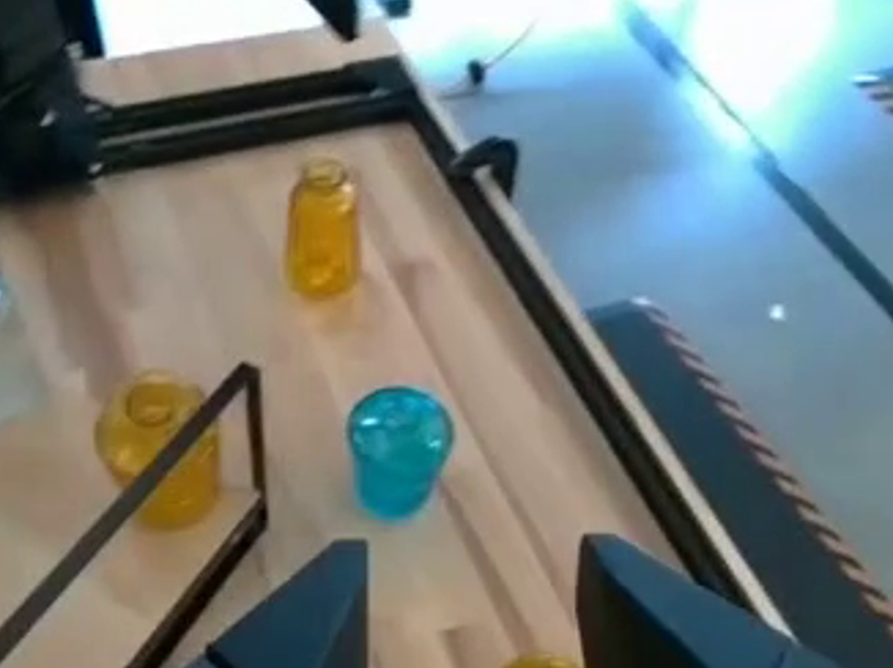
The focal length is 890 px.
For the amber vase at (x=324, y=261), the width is 2.2 in.
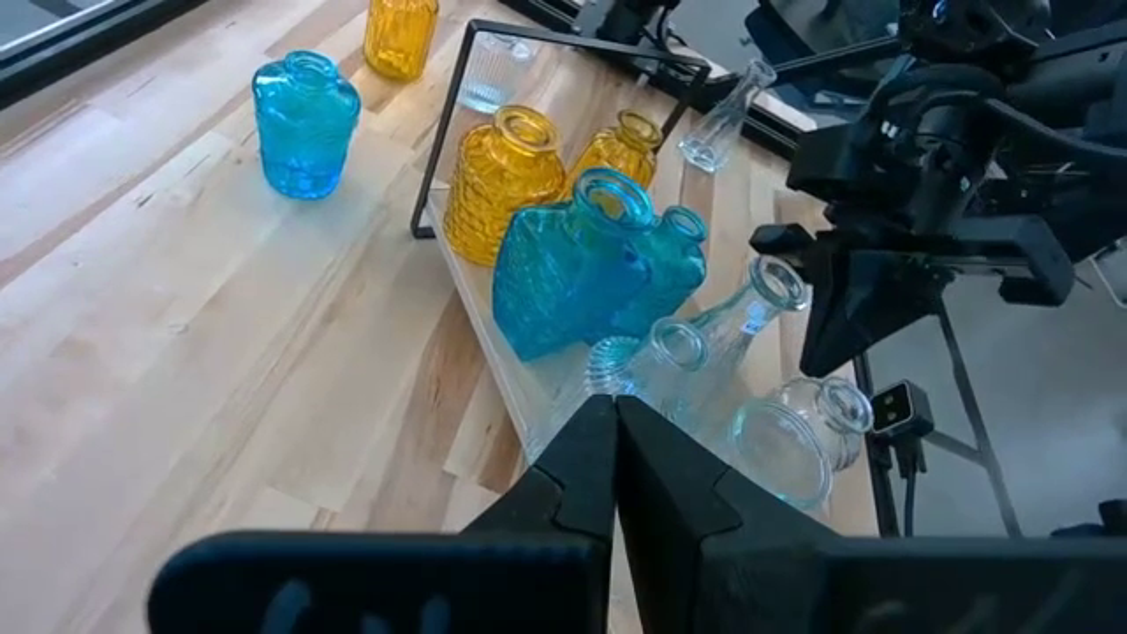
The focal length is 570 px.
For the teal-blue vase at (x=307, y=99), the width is 2.6 in.
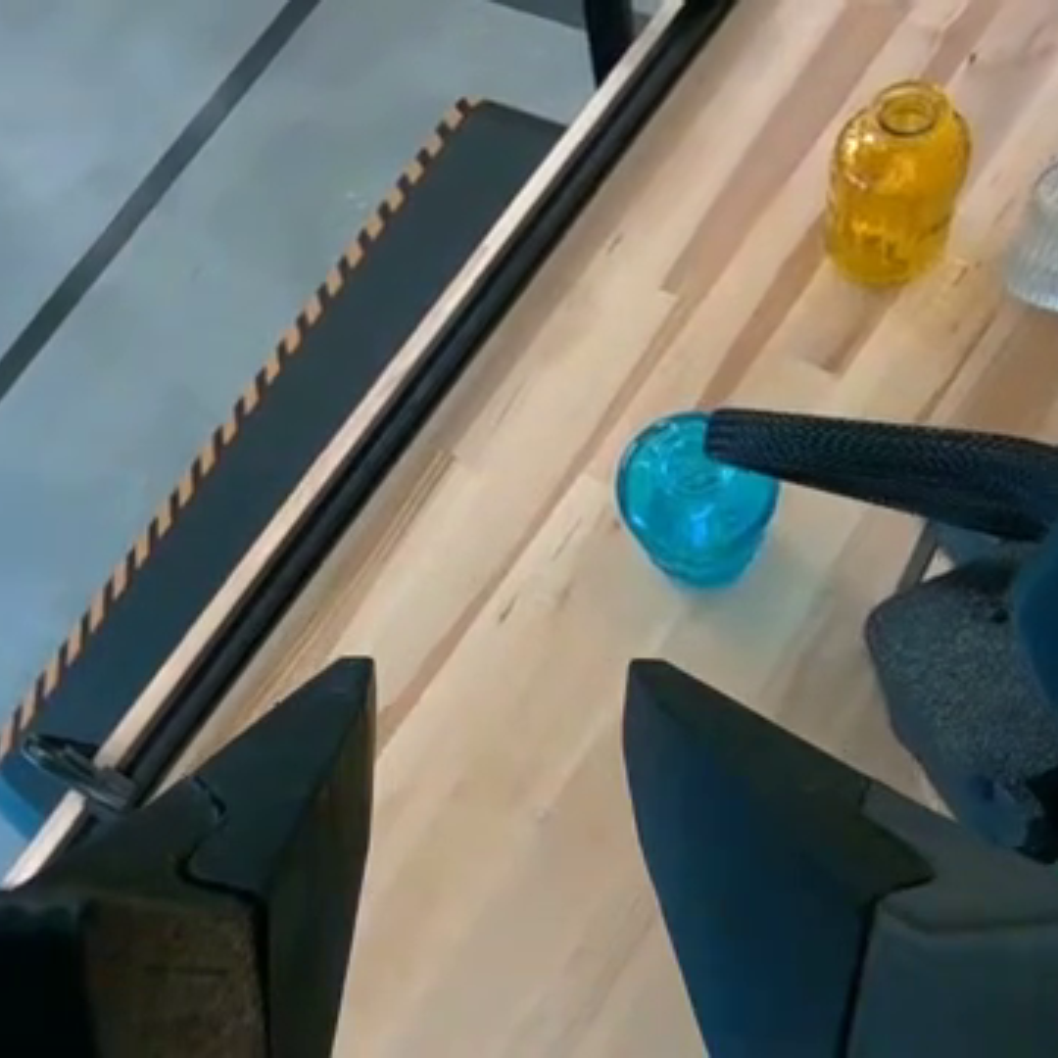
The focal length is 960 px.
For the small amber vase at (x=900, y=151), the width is 2.3 in.
